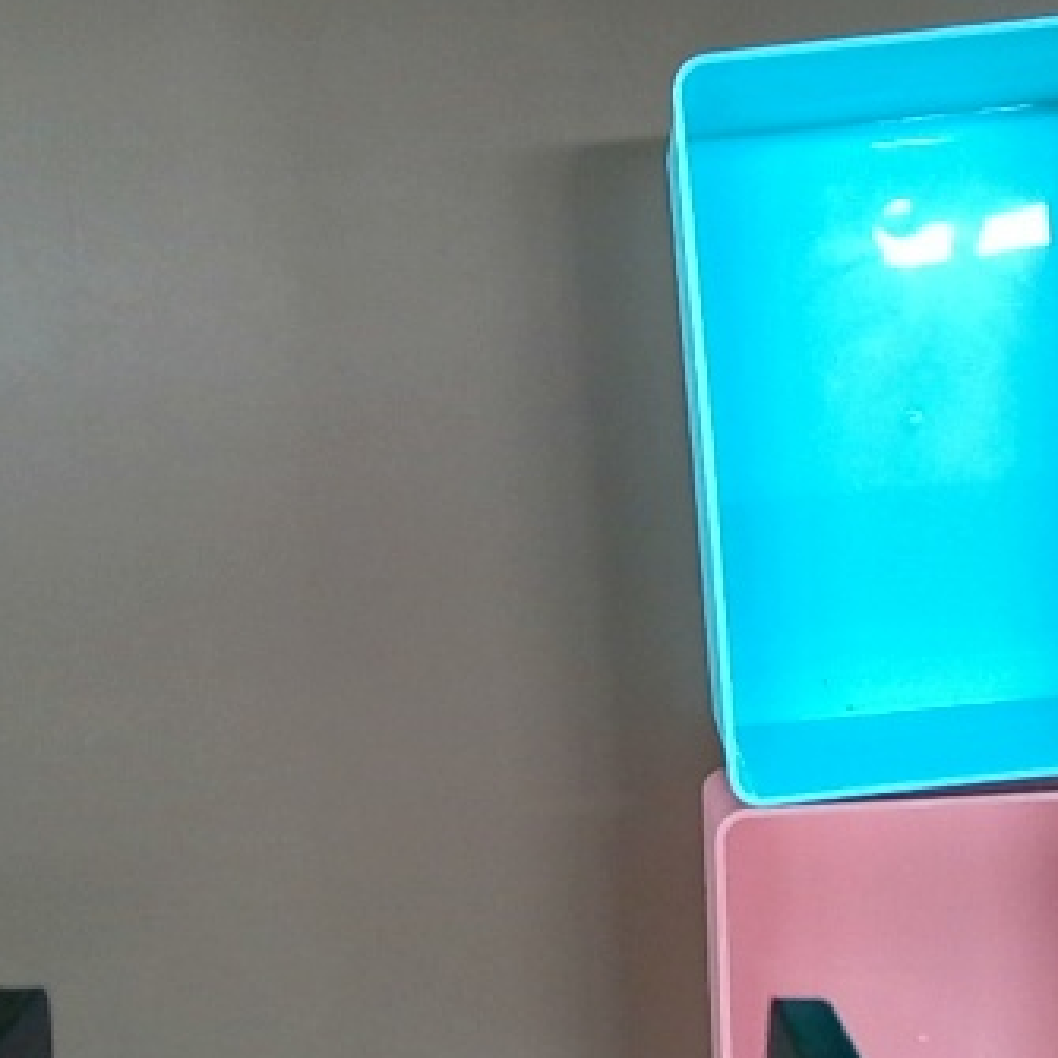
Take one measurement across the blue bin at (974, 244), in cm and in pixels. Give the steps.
True size ≈ 32.1 cm
Edge pixels: (957, 29), (1018, 778)
Size in pixels = √((1018 − 957)² + (778 − 29)²) = 751 px
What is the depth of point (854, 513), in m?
0.618
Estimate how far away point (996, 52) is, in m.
0.521
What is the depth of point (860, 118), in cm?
58.7
